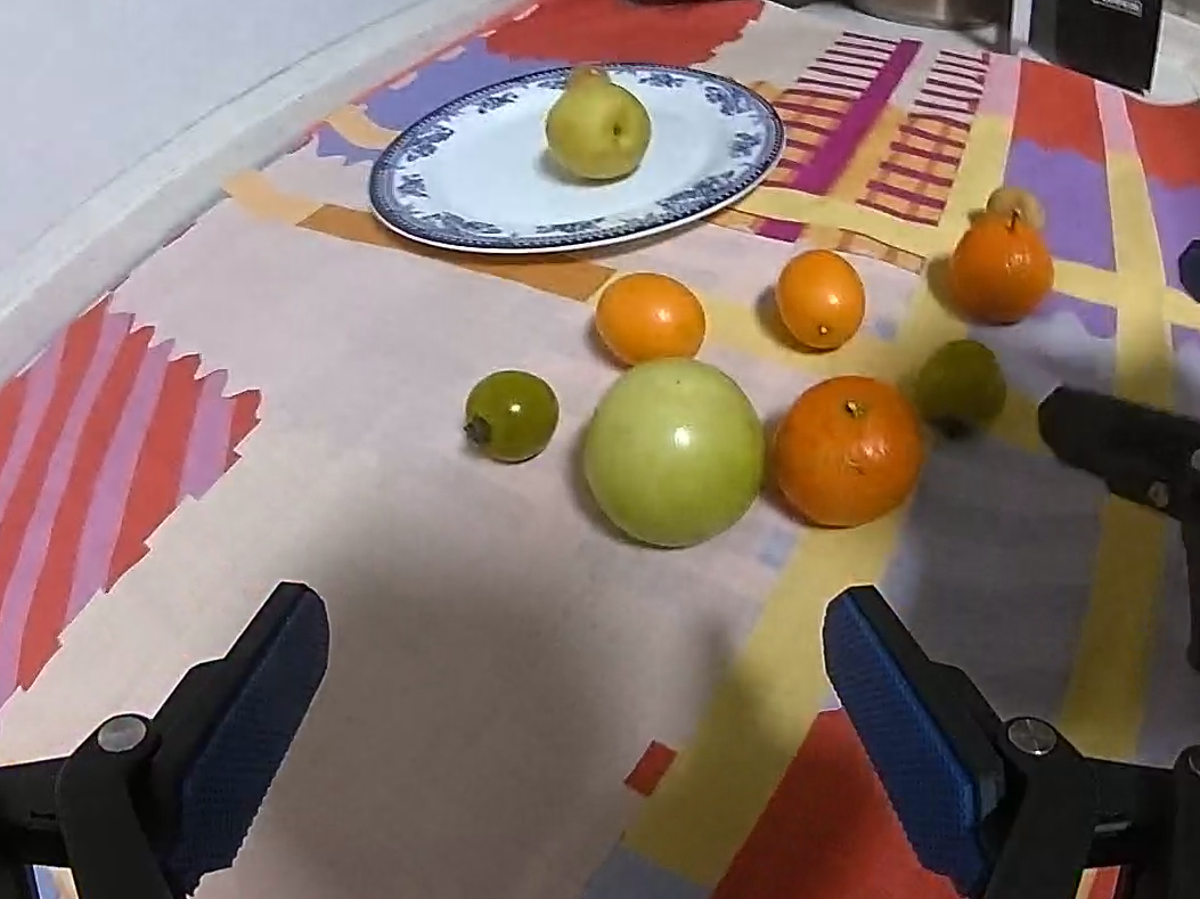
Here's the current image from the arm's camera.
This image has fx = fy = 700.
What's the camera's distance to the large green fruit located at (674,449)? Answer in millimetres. About 169 millimetres.
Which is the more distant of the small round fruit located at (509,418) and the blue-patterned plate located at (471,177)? The blue-patterned plate is the more distant one.
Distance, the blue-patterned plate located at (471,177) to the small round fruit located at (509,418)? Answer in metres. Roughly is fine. 0.20 metres or so.
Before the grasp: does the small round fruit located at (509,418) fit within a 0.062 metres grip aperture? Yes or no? yes
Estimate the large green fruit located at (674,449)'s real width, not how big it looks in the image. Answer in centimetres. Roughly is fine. Roughly 5 centimetres.
